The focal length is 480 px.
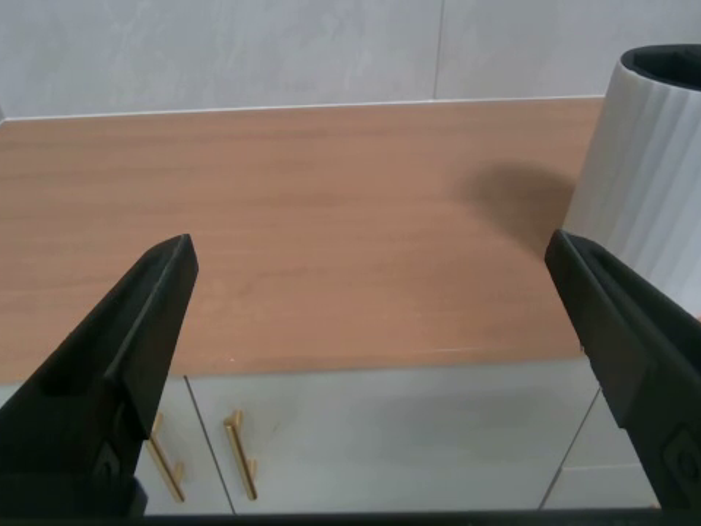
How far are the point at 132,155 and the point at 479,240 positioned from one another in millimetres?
506

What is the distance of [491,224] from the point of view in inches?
21.42

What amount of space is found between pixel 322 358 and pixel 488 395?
164 millimetres

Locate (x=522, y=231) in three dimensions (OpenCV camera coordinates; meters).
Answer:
(0.189, -0.034, 0.530)

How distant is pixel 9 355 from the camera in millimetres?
385

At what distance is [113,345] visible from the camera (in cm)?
8.9

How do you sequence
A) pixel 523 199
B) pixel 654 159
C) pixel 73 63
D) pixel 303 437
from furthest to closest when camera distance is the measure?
pixel 73 63
pixel 523 199
pixel 303 437
pixel 654 159

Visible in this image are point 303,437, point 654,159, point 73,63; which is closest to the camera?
point 654,159

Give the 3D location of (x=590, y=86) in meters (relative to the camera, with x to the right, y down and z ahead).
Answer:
(0.433, -0.318, 0.869)

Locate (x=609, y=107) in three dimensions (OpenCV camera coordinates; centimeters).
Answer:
(21.3, -12.8, 39.5)

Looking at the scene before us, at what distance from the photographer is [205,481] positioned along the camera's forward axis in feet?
1.68

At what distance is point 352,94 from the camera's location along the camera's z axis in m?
0.84

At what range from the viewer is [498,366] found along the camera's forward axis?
0.41m

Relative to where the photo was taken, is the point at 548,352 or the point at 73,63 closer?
the point at 548,352

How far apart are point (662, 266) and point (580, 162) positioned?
31.7cm

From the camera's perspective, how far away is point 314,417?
437 millimetres

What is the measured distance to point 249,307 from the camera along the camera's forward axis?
432 mm

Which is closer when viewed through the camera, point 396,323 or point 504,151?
point 396,323

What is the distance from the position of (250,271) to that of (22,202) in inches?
13.37

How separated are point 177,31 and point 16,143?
305mm

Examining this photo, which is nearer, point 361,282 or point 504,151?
point 361,282

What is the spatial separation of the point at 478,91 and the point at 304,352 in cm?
65.5

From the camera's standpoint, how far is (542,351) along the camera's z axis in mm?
397
